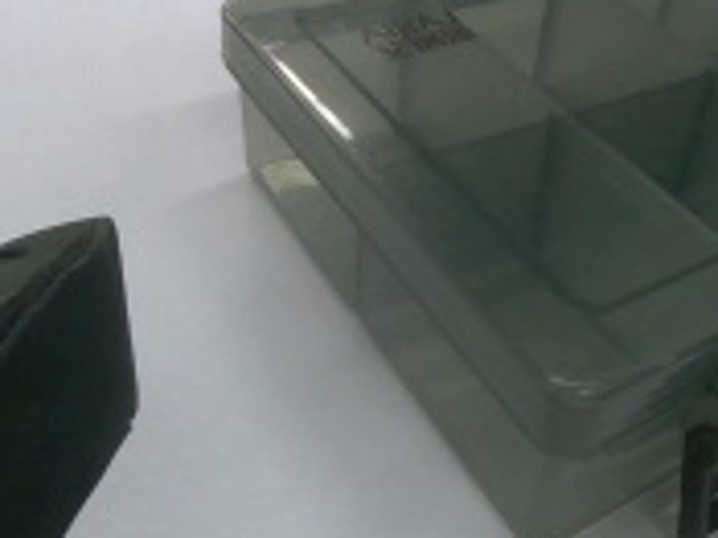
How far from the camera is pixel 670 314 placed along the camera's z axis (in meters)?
0.14

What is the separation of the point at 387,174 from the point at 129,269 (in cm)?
7.2

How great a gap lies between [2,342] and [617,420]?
90 mm

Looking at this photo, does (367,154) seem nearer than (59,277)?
No

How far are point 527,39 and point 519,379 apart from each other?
0.377ft

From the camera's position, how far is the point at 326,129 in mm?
172

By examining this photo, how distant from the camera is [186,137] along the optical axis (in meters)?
0.24

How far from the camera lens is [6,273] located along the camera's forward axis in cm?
8.2

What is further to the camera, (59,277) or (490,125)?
(490,125)

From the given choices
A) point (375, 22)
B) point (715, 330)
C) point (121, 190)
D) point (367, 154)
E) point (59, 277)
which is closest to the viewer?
point (59, 277)

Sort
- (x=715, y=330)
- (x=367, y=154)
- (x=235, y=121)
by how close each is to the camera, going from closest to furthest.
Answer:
(x=715, y=330), (x=367, y=154), (x=235, y=121)

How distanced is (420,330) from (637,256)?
43 millimetres

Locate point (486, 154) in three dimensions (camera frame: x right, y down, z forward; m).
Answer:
(0.025, -0.022, 0.170)

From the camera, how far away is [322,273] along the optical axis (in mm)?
207

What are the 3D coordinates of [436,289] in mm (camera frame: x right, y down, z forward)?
(13, 3, 149)

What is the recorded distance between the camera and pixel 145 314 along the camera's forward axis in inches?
7.74

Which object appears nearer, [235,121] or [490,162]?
[490,162]

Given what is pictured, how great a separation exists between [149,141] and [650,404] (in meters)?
0.16

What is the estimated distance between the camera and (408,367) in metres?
0.18

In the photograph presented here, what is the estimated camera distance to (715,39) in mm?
227

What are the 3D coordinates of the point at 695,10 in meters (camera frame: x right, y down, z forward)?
(0.096, -0.074, 0.240)

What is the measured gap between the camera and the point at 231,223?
0.22 m

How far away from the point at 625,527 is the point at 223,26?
0.452 feet
